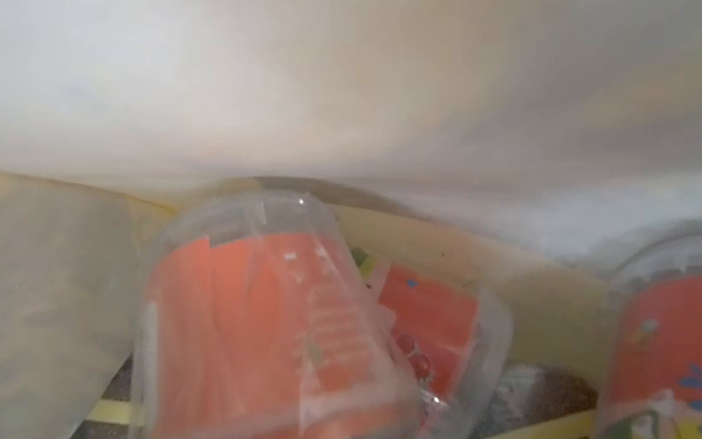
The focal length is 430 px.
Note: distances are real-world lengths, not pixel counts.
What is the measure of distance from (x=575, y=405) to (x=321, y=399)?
113 mm

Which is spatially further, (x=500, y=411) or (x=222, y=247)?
(x=500, y=411)

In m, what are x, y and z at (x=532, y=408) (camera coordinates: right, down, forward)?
(0.062, 0.063, 0.161)

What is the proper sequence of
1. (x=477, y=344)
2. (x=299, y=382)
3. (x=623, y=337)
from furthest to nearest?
(x=477, y=344), (x=623, y=337), (x=299, y=382)

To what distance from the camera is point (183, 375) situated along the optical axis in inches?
3.69

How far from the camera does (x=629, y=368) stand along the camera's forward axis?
133 mm

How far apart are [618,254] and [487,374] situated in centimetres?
6.0

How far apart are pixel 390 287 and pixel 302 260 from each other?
6.6cm

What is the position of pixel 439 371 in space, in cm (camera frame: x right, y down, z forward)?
(3.0, 5.2, 16.0)

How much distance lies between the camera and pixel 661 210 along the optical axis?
0.501 ft

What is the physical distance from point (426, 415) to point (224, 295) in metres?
0.095

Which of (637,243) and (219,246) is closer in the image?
(219,246)

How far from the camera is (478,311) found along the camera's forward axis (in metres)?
0.169

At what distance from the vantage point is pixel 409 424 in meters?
0.105

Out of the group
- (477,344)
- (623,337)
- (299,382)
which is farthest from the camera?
(477,344)

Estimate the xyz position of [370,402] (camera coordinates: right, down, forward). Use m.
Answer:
(0.004, 0.039, 0.097)

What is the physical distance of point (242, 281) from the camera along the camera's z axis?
101 millimetres

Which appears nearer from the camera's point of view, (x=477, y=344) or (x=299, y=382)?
(x=299, y=382)

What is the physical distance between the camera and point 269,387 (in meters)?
0.091

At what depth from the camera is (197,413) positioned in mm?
89

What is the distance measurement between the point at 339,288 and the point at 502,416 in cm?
8.9

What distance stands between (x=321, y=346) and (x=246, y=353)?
1.7 cm

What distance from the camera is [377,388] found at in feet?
0.325
